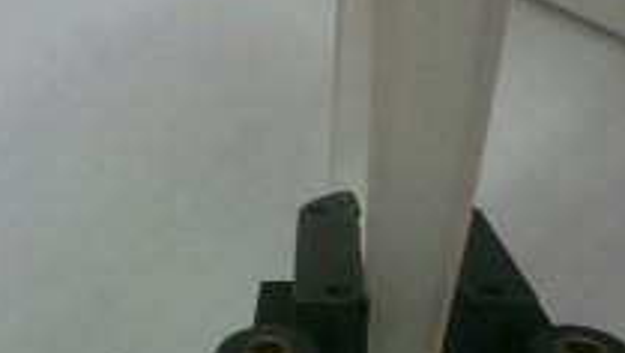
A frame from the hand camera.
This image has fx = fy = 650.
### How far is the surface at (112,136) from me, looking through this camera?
around 22.7cm

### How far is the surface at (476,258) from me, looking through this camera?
around 8.8cm

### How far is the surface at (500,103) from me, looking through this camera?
around 23.9cm

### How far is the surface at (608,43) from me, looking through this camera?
around 26.0cm

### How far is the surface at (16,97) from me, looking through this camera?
around 23.8cm

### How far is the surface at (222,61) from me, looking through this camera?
around 25.0cm

